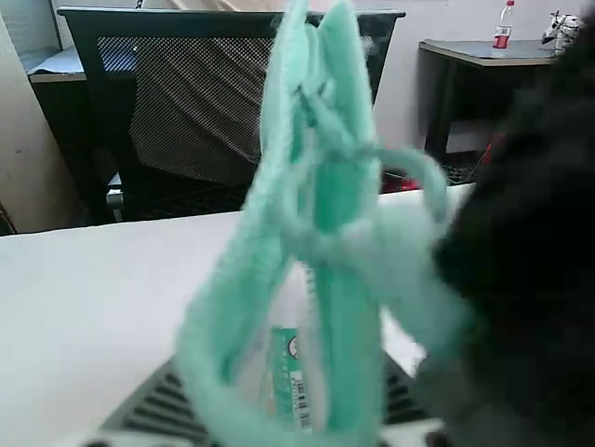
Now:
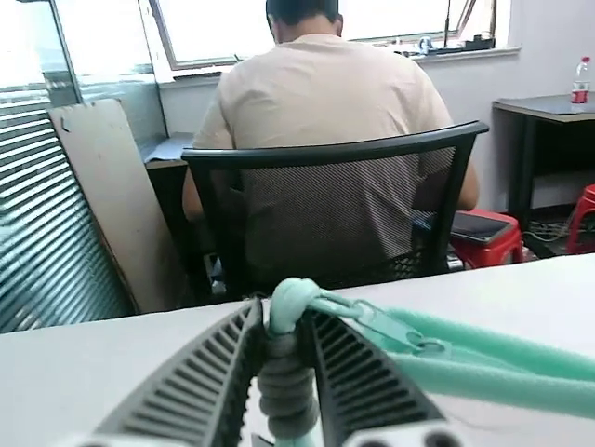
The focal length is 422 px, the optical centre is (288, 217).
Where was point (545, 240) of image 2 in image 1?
[454, 183]
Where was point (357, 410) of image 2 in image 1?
on the gripper
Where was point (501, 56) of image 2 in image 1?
out of view
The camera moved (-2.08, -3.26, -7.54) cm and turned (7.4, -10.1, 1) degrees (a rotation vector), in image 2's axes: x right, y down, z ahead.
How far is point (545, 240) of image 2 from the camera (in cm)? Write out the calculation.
Match in image 1: (454, 183)
Lens distortion: small
Without the rotation = (454, 183) rotated by (-7.4, 10.1, -1) degrees = (547, 233)
Shift in y = 233 - 240 = -7 px, too small to triangulate
Depth ≈ 195.7 cm
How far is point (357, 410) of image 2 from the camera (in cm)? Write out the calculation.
Match in image 1: it moves with the camera, so can't triangulate
Depth ≈ 8.5 cm
